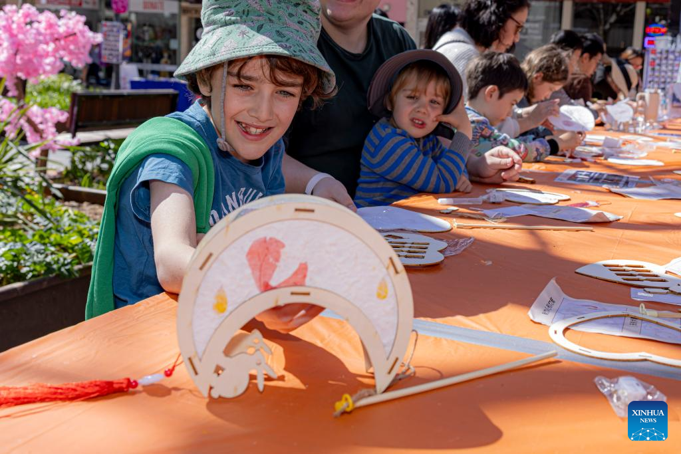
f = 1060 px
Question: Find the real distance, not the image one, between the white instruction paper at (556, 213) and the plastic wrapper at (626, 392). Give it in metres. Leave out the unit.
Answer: 0.86

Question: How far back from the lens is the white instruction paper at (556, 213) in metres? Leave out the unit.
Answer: 2.00

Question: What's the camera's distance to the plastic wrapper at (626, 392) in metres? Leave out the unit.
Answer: 1.17

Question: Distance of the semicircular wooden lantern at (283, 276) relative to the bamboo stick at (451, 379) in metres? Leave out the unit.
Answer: 0.23

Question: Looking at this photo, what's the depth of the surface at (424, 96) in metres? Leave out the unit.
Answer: 2.33

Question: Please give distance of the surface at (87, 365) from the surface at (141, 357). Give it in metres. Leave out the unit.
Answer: 0.06

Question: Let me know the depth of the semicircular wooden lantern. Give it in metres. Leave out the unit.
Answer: 1.15

